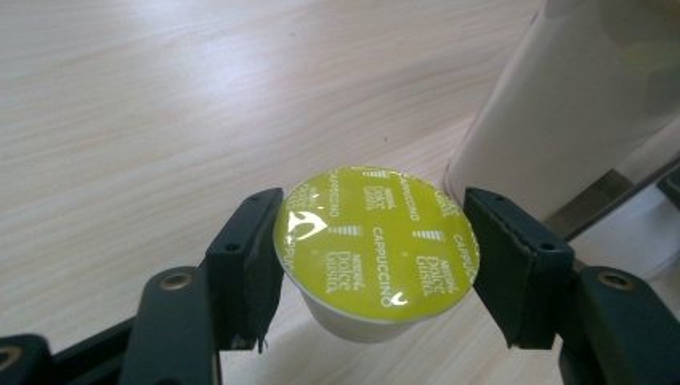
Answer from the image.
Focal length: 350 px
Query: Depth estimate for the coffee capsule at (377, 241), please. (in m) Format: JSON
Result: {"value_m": 0.080}
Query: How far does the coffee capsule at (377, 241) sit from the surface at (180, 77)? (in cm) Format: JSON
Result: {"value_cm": 23.2}
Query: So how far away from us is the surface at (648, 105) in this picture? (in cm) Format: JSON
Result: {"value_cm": 12.0}
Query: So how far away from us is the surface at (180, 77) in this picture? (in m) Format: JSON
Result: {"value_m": 0.251}
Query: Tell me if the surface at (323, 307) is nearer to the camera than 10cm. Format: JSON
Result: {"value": true}
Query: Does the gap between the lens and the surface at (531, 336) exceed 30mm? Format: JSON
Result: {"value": true}
